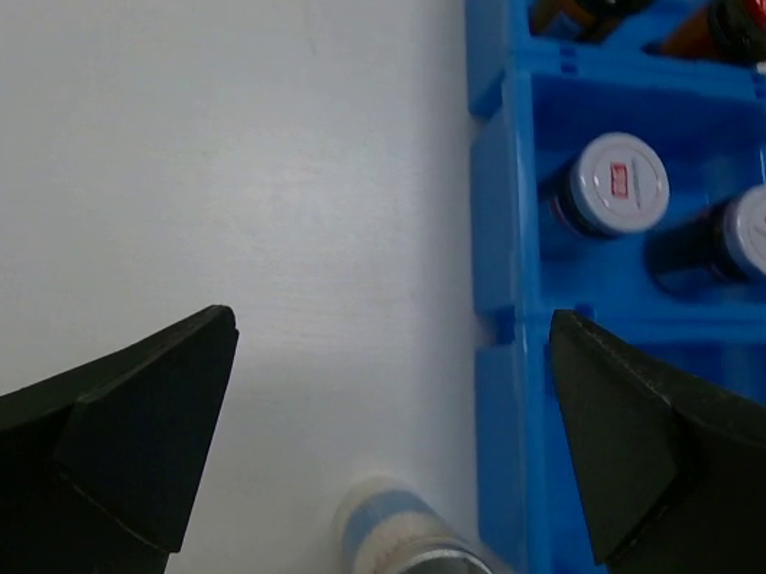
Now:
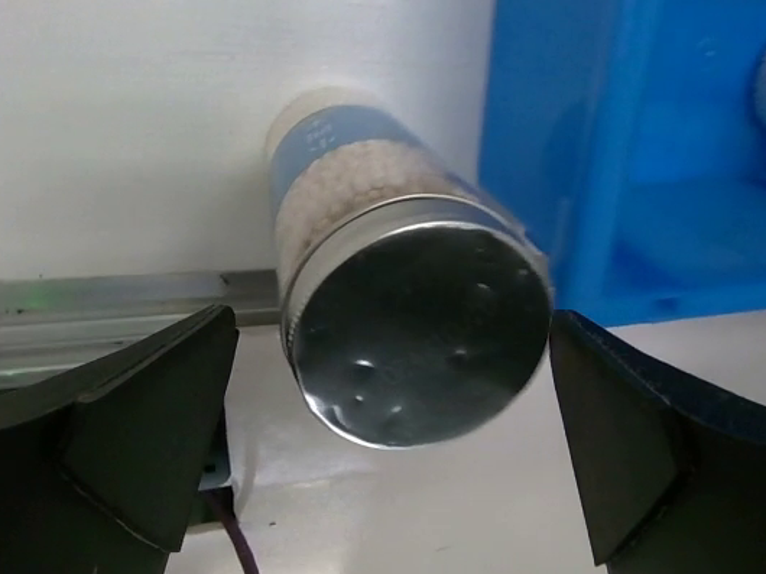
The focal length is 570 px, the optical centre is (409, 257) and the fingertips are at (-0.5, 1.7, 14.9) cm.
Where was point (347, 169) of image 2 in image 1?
[392, 531]
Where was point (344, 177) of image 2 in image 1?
[391, 536]
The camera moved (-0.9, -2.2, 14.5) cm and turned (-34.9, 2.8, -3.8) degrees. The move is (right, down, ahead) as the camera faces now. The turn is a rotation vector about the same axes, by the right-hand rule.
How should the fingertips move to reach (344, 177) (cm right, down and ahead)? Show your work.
Same point in image 1: (391, 536)
Lens distortion: small
Corrected for the turn = (391, 536) rotated by (34.9, -2.8, 3.8) degrees = (359, 166)
Parallax in x = 359 - 344 = 15 px
Pixels from centre = 359 - 409 = -50 px
Depth = (focal length * move right - pixels from centre * move ahead) / parallax = (570 * (-0.9) - (-50) * 14.5) / 15 = (-513 - (-725)) / 15 = 212 / 15 = 14.1 cm
Right of the camera = (x - centre x) * depth / focal length = (344 - 409) * 14.1 / 570 = -1.6 cm
Down from the camera = (y - centre y) * depth / focal length = (177 - 257) * 14.1 / 570 = -2.0 cm
From the fingertips = (right, down, depth) - fingertips = (-1.6, -2.0, 14.1) - (-0.5, 1.7, 14.9) = (-1.1, -3.7, -0.8) cm
Between the fingers? no
